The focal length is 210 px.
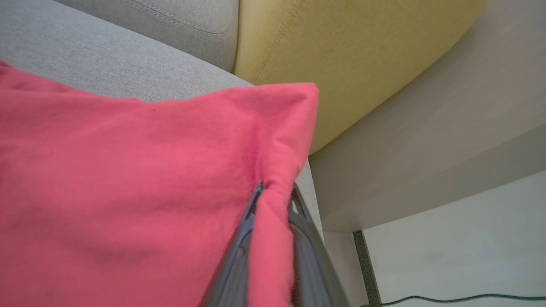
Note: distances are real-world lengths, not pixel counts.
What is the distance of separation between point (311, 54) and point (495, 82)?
0.978ft

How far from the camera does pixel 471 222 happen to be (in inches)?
19.85

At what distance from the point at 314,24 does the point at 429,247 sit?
629 mm

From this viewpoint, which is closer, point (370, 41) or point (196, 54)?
point (370, 41)

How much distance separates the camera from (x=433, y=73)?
0.393 metres

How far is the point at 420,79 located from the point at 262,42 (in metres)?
0.318

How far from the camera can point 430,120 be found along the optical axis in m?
0.391

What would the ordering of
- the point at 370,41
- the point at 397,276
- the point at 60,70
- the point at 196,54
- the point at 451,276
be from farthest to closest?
the point at 397,276 > the point at 451,276 > the point at 196,54 > the point at 370,41 > the point at 60,70

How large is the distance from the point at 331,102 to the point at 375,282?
0.602 metres

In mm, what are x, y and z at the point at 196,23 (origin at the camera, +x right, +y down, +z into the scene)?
(-130, -250, 350)

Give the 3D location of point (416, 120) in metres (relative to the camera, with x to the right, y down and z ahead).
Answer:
(0.285, -0.100, 0.411)

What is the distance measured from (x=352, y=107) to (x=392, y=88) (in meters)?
0.081

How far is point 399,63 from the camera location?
0.365 m

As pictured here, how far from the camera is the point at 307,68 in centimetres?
36.5

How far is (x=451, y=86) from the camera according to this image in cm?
36.8

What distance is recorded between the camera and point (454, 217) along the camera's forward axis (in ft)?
1.757

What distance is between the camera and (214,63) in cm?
39.5

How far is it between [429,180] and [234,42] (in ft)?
1.523

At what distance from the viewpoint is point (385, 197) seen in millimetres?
464

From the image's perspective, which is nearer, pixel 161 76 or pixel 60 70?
pixel 60 70

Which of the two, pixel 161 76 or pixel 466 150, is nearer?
pixel 161 76

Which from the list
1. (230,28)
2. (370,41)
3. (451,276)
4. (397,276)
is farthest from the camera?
(397,276)

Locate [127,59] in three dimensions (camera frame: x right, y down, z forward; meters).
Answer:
(-0.140, -0.107, 0.198)
